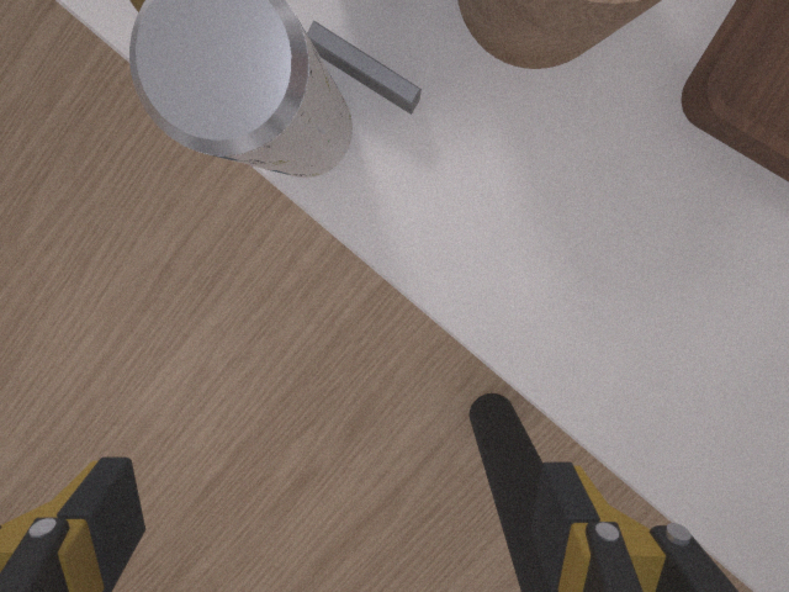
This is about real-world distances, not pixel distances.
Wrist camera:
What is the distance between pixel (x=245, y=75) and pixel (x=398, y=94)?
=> 0.12 m
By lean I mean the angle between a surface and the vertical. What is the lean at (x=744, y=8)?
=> 1°
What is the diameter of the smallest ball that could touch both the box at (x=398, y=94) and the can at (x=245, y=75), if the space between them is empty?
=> 0.01 m
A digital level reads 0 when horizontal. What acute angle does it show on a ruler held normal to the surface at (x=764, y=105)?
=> 90°
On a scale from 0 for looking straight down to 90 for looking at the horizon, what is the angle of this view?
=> 10°
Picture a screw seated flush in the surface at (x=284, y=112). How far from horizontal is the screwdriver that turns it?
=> 45°
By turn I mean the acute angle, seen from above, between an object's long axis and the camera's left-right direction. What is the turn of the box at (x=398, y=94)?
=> 31°
